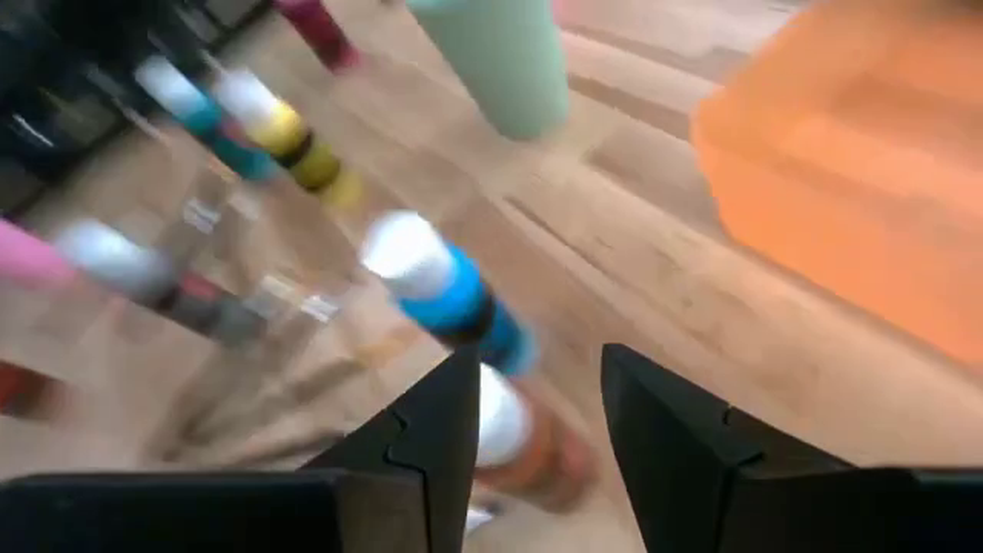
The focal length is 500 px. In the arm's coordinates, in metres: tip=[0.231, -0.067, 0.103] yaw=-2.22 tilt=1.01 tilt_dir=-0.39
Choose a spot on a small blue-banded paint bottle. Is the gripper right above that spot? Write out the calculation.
Small blue-banded paint bottle: pixel (427, 274)
Where the gripper would land: (642, 476)
Gap right in the picture ≈ -0.052 m
Gap up in the picture ≈ 0.055 m
Picture right, in the arm's axes = (cos(yaw), sin(yaw)) = (cos(-2.22), sin(-2.22)) = (-0.605, -0.797)
Picture up, in the arm's axes = (-sin(yaw), cos(yaw)) = (0.797, -0.605)
Move = gap right × picture right + gap up × picture up = -0.052 × (-0.605, -0.797) + 0.055 × (0.797, -0.605) = (0.075, 0.008) m
Target = tip + move = (0.231, -0.067) + (0.075, 0.008) = (0.306, -0.059) m
Length of the move = √(0.075² + 0.008²) = 0.075 m
Lined up (within 0.02 m)? 0.075 ≥ 0.02, so no
